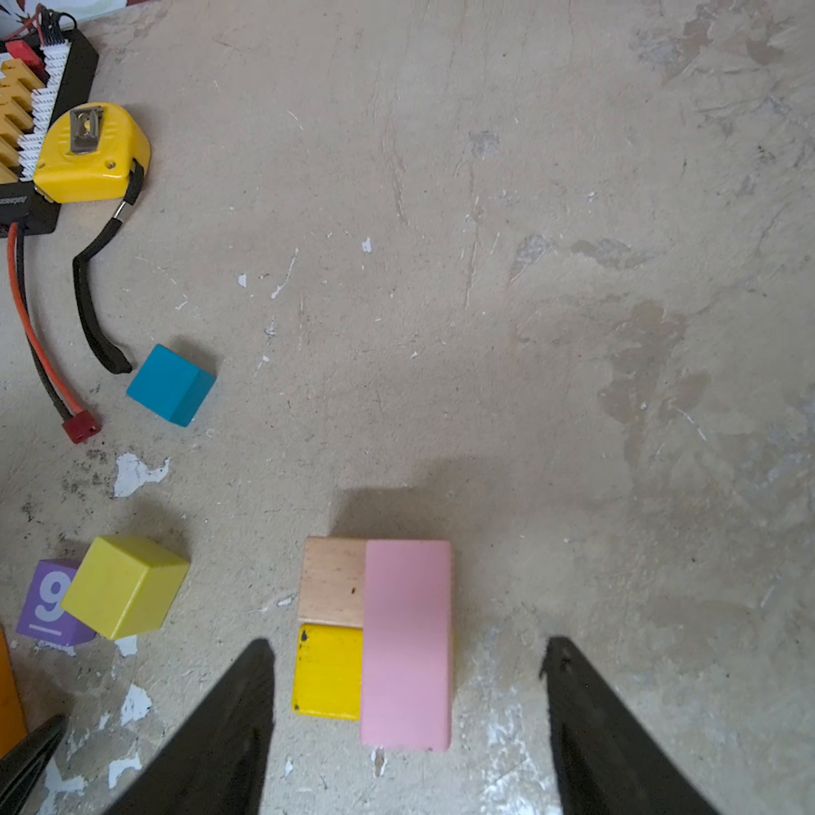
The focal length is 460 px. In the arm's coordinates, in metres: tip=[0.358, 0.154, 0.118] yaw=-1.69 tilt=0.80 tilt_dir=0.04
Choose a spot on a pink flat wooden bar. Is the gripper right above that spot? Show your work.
Pink flat wooden bar: pixel (405, 642)
Going straight down, the gripper lands at: (432, 629)
Offset right in the picture ≈ -0.010 m
Offset up in the picture ≈ -0.004 m
Picture right, in the arm's axes = (cos(yaw), sin(yaw)) = (cos(-1.69), sin(-1.69)) = (-0.119, -0.993)
Picture up, in the arm's axes = (-sin(yaw), cos(yaw)) = (0.993, -0.119)
Move = offset right × picture right + offset up × picture up = -0.010 × (-0.119, -0.993) + (-0.004) × (0.993, -0.119) = (-0.003, 0.010) m
New position = tip + move = (0.358, 0.154) + (-0.003, 0.010) = (0.355, 0.164) m
Distance to move = √((-0.003)² + 0.010²) = 0.010 m
Lined up (within 0.02 m)? 0.010 < 0.02, so yes
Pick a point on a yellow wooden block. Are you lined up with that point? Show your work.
Yellow wooden block: pixel (327, 671)
Going straight down, the gripper lands at: (432, 629)
Offset right in the picture ≈ -0.040 m
Offset up in the picture ≈ -0.016 m
Picture right, in the arm's axes = (cos(yaw), sin(yaw)) = (cos(-1.69), sin(-1.69)) = (-0.119, -0.993)
Picture up, in the arm's axes = (-sin(yaw), cos(yaw)) = (0.993, -0.119)
Move = offset right × picture right + offset up × picture up = -0.040 × (-0.119, -0.993) + (-0.016) × (0.993, -0.119) = (-0.011, 0.042) m
New position = tip + move = (0.358, 0.154) + (-0.011, 0.042) = (0.347, 0.196) m
Distance to move = √((-0.011)² + 0.042²) = 0.043 m
Lined up (within 0.02 m)? 0.043 ≥ 0.02, so no
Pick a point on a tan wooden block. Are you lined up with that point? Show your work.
Tan wooden block: pixel (331, 583)
Going straight down, the gripper lands at: (432, 629)
Offset right in the picture ≈ -0.040 m
Offset up in the picture ≈ 0.013 m
Picture right, in the arm's axes = (cos(yaw), sin(yaw)) = (cos(-1.69), sin(-1.69)) = (-0.119, -0.993)
Picture up, in the arm's axes = (-sin(yaw), cos(yaw)) = (0.993, -0.119)
Move = offset right × picture right + offset up × picture up = -0.040 × (-0.119, -0.993) + 0.013 × (0.993, -0.119) = (0.018, 0.038) m
New position = tip + move = (0.358, 0.154) + (0.018, 0.038) = (0.376, 0.192) m
Distance to move = √(0.018² + 0.038²) = 0.042 m
Lined up (within 0.02 m)? 0.042 ≥ 0.02, so no
